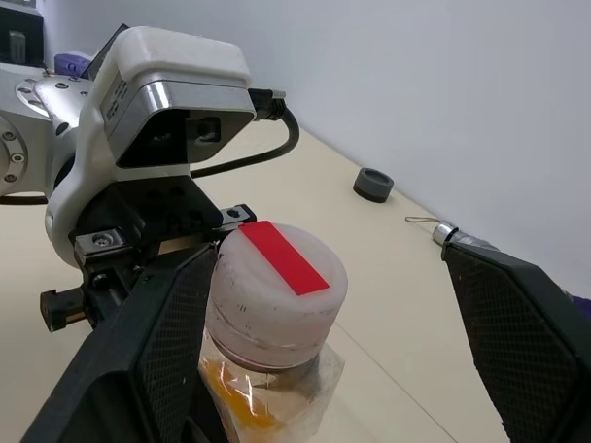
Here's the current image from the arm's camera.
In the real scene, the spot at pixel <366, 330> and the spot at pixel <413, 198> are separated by 39.1 cm, point to point.
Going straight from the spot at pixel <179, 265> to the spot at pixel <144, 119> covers 5.4 cm.
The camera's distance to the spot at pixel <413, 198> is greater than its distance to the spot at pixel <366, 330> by 33.0 cm.
